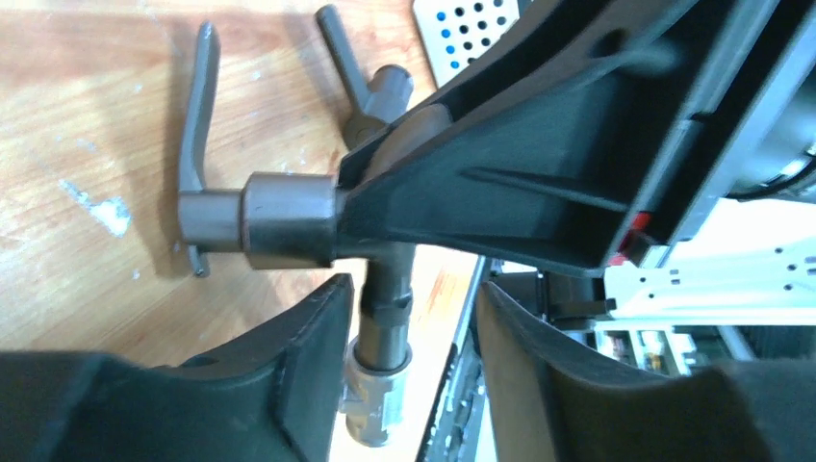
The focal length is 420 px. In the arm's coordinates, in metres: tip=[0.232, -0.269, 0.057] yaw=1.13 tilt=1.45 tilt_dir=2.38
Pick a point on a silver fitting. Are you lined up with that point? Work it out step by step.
Silver fitting: pixel (370, 404)
Where the gripper would land if lowered straight down: (413, 286)
Error right in the picture ≈ 0.017 m (as if seen from straight overhead; perspective puts the point's pixel left of the landing spot)
Error up in the picture ≈ -0.041 m
Picture right, in the arm's axes = (cos(yaw), sin(yaw)) = (cos(1.13), sin(1.13)) = (0.427, 0.904)
Picture up, in the arm's axes = (-sin(yaw), cos(yaw)) = (-0.904, 0.427)
Move = error right × picture right + error up × picture up = 0.017 × (0.427, 0.904) + (-0.041) × (-0.904, 0.427) = (0.044, -0.002) m
Target = tip + move = (0.232, -0.269) + (0.044, -0.002) = (0.276, -0.271) m
Length of the move = √(0.044² + (-0.002)²) = 0.044 m
Lined up (within 0.02 m)? 0.044 ≥ 0.02, so no
